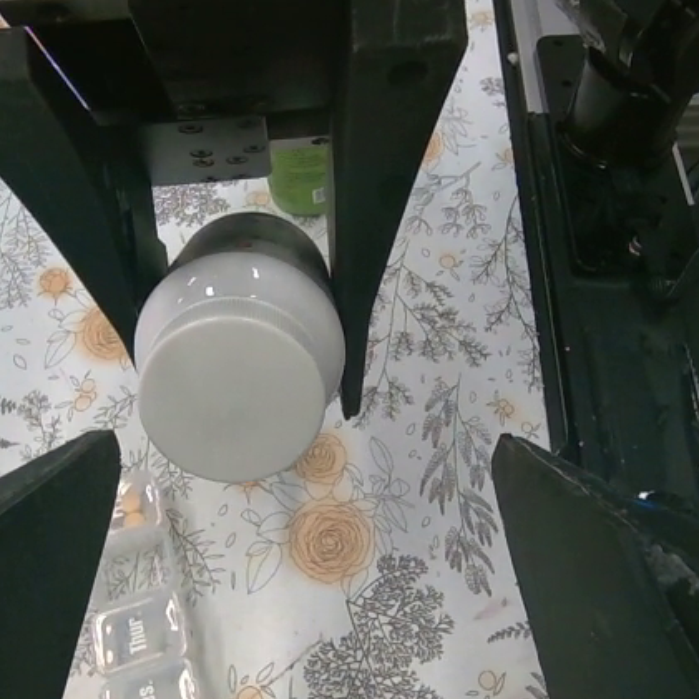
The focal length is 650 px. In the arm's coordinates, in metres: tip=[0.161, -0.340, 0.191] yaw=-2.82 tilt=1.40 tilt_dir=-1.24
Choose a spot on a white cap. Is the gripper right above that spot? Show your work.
White cap: at (238, 341)
Going straight down, the gripper lands at: (306, 450)
Gap right in the image ~ -0.010 m
Gap up in the image ~ 0.010 m
Image right, in the arm's axes = (cos(yaw), sin(yaw)) = (cos(-2.82), sin(-2.82)) = (-0.949, -0.316)
Image up, in the arm's axes = (-sin(yaw), cos(yaw)) = (0.316, -0.949)
Move = gap right * image right + gap up * image up = -0.010 * (-0.949, -0.316) + 0.010 * (0.316, -0.949) = (0.013, -0.006) m
Goal = tip + move = (0.161, -0.340) + (0.013, -0.006) = (0.174, -0.346) m
Distance to move = sqrt(0.013**2 + (-0.006)**2) = 0.014 m
Lined up (within 0.02 m)? 0.014 < 0.02, so yes
